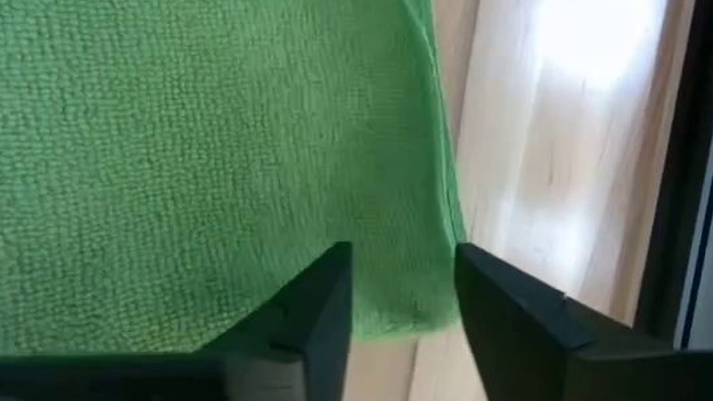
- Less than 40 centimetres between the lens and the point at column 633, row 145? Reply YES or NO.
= YES
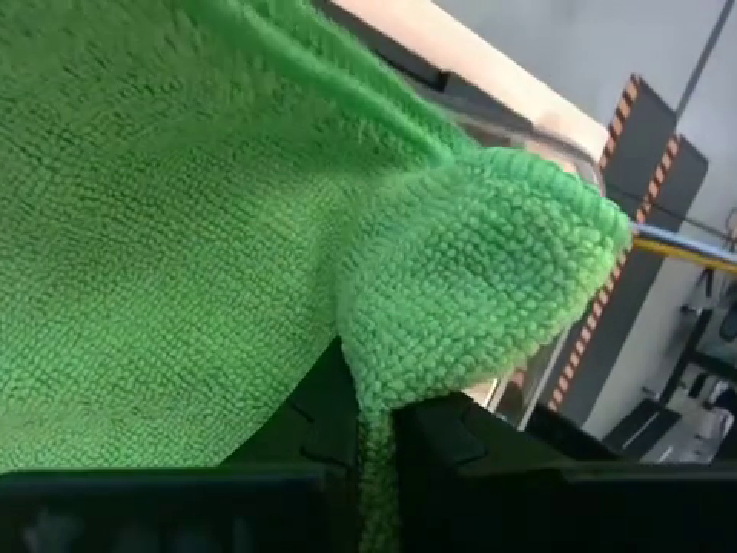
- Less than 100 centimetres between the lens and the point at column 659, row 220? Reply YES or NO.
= NO
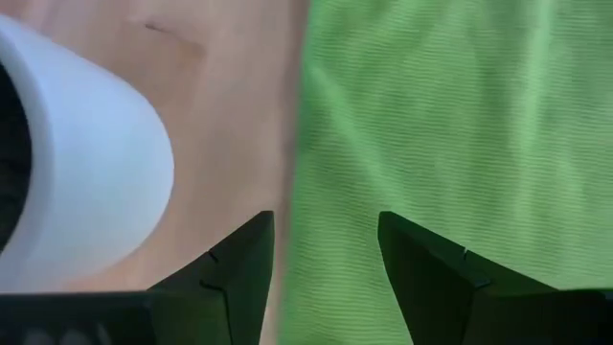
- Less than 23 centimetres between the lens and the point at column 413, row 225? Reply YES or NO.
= YES
